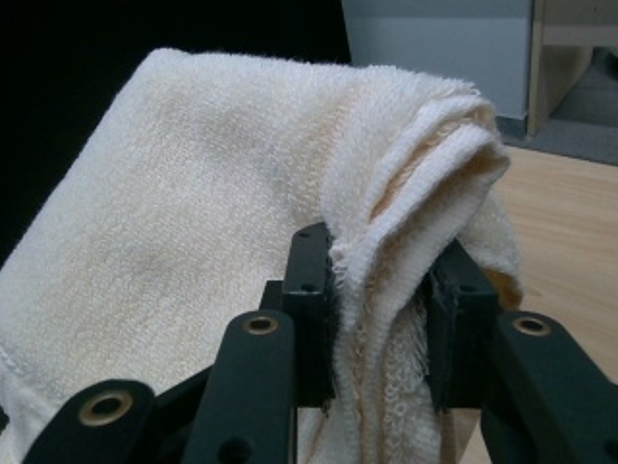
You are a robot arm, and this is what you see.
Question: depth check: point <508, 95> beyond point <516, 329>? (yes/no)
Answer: yes

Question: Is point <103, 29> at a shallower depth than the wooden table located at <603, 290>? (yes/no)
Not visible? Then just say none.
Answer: no

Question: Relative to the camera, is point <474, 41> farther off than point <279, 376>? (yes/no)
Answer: yes

